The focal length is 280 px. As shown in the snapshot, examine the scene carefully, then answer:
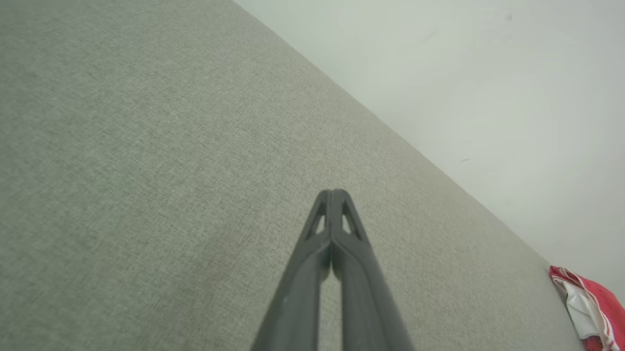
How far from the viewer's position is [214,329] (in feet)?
0.460

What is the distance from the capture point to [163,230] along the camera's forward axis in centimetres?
15.1

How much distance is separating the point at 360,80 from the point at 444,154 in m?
0.253

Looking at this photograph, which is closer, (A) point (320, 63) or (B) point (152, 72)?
(B) point (152, 72)

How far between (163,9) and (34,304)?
0.864 feet

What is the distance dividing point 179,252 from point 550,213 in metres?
0.820

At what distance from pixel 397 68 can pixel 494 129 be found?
0.242 meters

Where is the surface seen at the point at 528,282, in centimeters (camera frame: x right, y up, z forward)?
(29.9, -15.0, 36.6)

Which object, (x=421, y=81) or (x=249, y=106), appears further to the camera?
(x=421, y=81)

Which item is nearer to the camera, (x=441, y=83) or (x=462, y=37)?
(x=462, y=37)

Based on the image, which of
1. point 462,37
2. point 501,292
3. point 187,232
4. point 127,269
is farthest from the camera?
point 462,37

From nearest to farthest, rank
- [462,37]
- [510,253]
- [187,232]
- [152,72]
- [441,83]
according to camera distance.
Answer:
1. [187,232]
2. [152,72]
3. [510,253]
4. [462,37]
5. [441,83]

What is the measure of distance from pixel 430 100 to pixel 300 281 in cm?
56.5

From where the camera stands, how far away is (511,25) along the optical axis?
0.442 meters

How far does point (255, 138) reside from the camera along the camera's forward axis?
22.0cm

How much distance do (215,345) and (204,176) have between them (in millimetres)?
94

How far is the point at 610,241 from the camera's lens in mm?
655

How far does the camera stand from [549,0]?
40.6 centimetres

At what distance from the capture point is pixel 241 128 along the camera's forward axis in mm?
219

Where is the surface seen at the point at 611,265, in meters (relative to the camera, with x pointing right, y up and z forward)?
(0.828, -0.253, 0.698)

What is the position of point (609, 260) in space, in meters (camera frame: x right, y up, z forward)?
(0.813, -0.236, 0.691)

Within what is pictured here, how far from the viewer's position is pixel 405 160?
1.193 ft

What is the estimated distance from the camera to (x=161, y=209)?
0.510 ft
